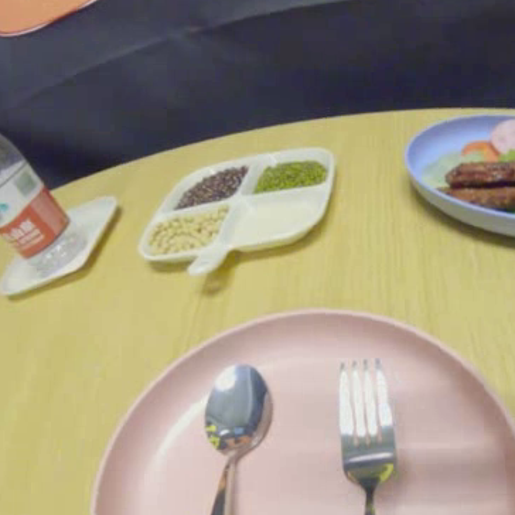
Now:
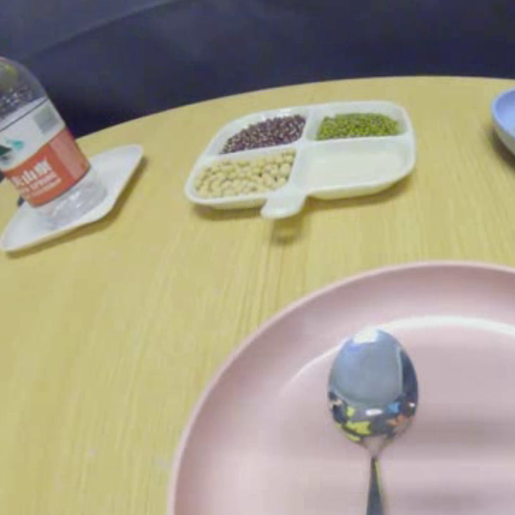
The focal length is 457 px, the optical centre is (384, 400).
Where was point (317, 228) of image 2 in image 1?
[239, 278]
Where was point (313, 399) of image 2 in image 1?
[207, 425]
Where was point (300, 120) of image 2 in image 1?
[243, 173]
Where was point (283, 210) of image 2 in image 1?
[205, 267]
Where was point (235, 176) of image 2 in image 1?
[181, 231]
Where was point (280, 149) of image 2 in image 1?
[219, 204]
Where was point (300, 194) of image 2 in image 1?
[223, 250]
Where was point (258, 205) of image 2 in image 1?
[190, 262]
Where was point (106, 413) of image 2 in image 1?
[73, 434]
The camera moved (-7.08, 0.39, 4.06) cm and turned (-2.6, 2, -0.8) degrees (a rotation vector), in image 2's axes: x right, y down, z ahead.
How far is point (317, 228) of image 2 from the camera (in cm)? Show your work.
In image 1: (239, 278)
Lens distortion: too large to triangulate
Depth ≈ 24.7 cm
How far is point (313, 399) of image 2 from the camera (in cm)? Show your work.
In image 1: (207, 425)
Lens distortion: too large to triangulate
Depth ≈ 17.8 cm
